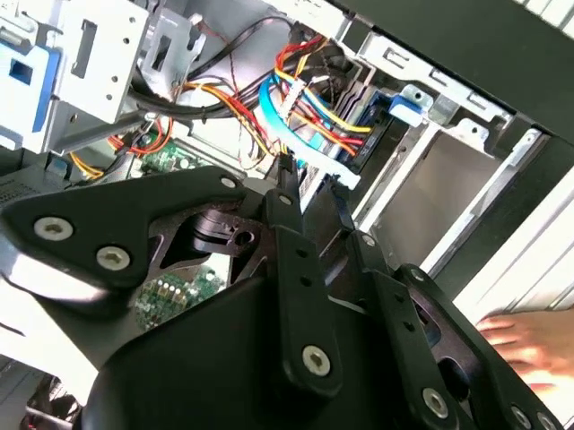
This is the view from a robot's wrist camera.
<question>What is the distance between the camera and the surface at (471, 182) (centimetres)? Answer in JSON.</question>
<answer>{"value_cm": 22.0}</answer>
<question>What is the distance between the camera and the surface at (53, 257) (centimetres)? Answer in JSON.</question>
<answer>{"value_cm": 6.1}</answer>
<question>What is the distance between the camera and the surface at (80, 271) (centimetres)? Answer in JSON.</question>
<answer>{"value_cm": 6.2}</answer>
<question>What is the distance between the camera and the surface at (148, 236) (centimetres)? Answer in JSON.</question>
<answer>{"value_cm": 7.7}</answer>
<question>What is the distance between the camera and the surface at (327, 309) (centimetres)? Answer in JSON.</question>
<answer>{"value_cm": 7.7}</answer>
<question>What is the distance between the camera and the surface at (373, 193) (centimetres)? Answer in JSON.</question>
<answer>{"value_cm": 21.4}</answer>
